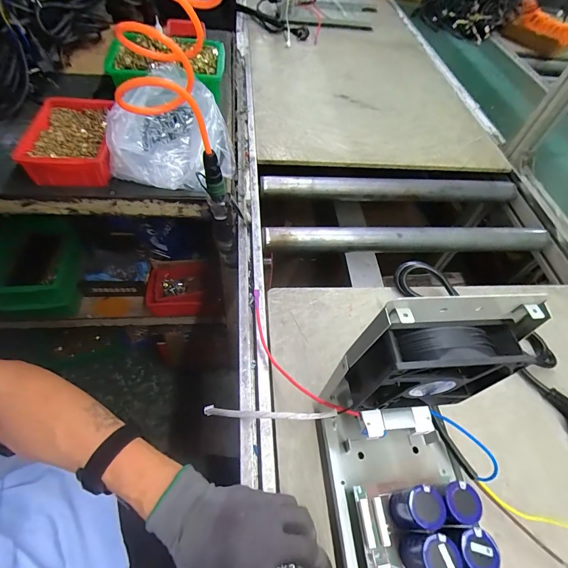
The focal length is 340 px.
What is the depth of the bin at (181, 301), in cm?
93.1
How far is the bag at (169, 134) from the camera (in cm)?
63.5
